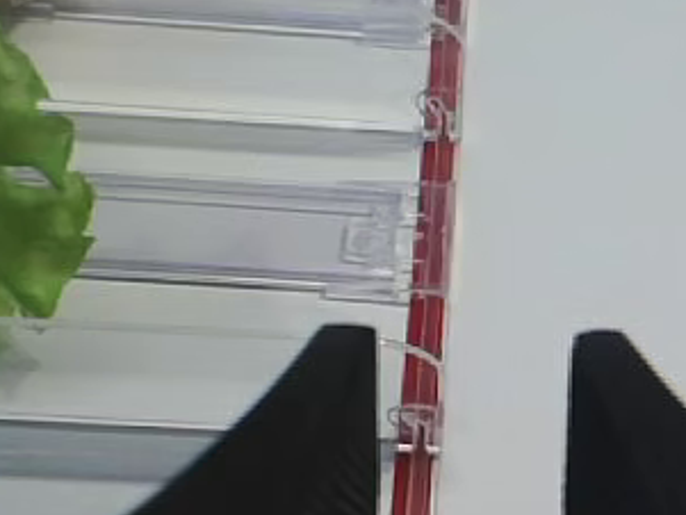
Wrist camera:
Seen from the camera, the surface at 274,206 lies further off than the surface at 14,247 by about 4.6 cm.
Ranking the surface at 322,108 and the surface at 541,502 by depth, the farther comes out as the surface at 322,108.
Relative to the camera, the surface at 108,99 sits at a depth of 37.4 cm.
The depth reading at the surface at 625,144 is 35.7 cm.
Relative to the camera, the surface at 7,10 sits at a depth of 38.8 cm.
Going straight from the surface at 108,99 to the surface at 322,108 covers 7.0 cm.
